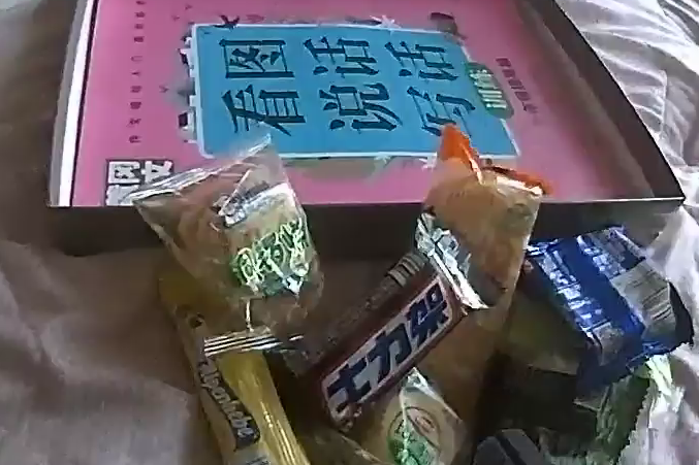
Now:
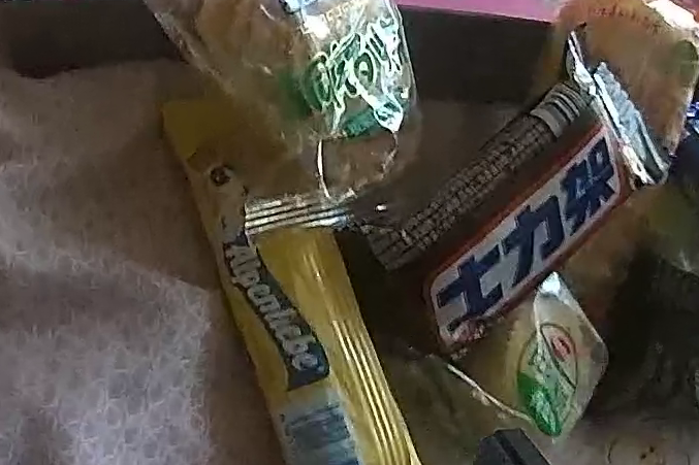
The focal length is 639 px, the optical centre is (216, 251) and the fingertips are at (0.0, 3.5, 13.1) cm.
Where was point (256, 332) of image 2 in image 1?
[217, 417]
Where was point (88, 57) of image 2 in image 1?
[109, 244]
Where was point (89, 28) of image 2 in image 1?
[109, 225]
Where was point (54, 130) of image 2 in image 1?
[90, 293]
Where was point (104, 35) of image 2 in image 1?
[119, 231]
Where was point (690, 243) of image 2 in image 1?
[537, 344]
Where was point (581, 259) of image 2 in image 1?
[435, 363]
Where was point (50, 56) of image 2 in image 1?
[84, 242]
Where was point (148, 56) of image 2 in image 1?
[149, 245]
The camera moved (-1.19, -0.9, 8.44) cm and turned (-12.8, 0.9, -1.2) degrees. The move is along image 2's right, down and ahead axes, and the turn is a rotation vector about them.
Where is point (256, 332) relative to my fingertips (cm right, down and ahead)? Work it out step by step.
In image 1: (217, 417)
Lens distortion: small
Corrected for the turn = (217, 417) rotated by (12.8, -0.9, 1.2) degrees = (205, 271)
Shift in y = 271 - 332 = -61 px
Pixels from centre = 271 - 251 = 20 px
Depth = (focal length · move down - pixels from centre · move ahead) / shift = (639 · (-0.9) - 20 · 8.44) / (-61) = (-575.1 - 168.8) / (-61) = -743.9 / (-61) = 12.2 cm
Right of the camera = (x - centre x) · depth / focal length = (256 - 216) · 12.2 / 639 = 0.8 cm
Down from the camera = (y - centre y) · depth / focal length = (332 - 251) · 12.2 / 639 = 1.5 cm
Offset = (right, down, depth) - fingertips = (0.8, 1.5, 12.2) - (0.0, 3.5, 13.1) = (0.8, -2.0, -0.9) cm
Between the fingers? no
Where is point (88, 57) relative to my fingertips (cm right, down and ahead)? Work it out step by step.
In image 1: (109, 244)
Lens distortion: too large to triangulate
Estimated depth ≈ 15.6 cm
Right of the camera ≈ -3.3 cm
Down from the camera ≈ -5.0 cm
Offset = (right, down, depth) - fingertips = (-3.3, -5.0, 15.6) - (0.0, 3.5, 13.1) = (-3.3, -8.5, 2.5) cm
Between the fingers? no
